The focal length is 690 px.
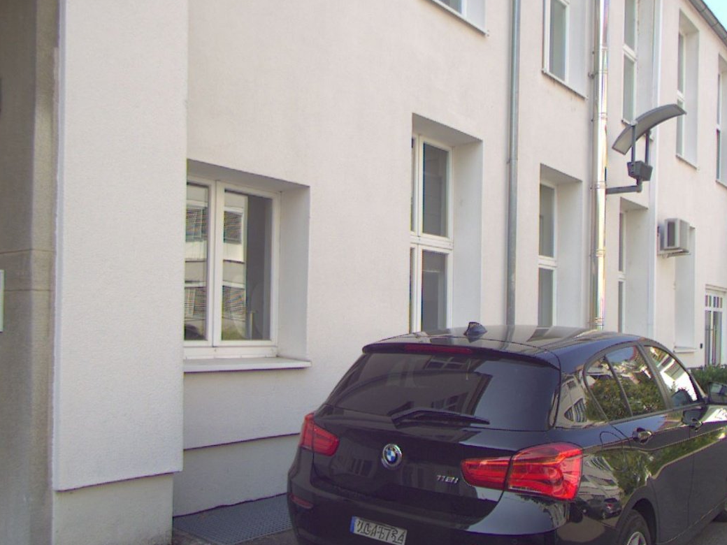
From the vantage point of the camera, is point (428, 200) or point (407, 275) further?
point (428, 200)

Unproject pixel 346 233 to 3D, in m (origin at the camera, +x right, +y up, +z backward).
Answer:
(-0.16, 0.34, -6.32)

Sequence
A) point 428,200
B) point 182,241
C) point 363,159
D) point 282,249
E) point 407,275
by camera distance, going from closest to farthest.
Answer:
point 182,241
point 282,249
point 363,159
point 407,275
point 428,200

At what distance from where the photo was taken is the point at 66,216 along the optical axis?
371 cm

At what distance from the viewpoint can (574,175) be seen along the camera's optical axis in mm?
10212

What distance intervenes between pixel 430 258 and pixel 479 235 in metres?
0.66

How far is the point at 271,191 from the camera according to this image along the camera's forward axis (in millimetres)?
6163

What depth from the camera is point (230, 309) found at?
21.3 ft

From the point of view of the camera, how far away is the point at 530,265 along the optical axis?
9.10m

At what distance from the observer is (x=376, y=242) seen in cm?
670

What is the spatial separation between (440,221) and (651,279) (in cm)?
617

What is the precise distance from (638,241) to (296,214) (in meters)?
8.32

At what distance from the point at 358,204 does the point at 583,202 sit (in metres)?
5.16

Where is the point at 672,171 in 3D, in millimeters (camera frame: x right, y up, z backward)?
(6011, 1871, -13723)

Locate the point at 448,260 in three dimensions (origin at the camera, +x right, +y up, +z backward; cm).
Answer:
(101, 13, -827)

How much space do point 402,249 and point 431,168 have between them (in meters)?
1.90

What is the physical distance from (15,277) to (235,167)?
6.83 feet

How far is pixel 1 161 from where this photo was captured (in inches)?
148

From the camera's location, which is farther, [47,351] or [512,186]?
[512,186]

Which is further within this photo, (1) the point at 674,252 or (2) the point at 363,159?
(1) the point at 674,252

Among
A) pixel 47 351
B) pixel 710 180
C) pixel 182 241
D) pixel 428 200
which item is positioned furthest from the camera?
pixel 710 180

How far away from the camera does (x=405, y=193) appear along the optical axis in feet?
25.5

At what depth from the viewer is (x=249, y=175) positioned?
18.8 feet
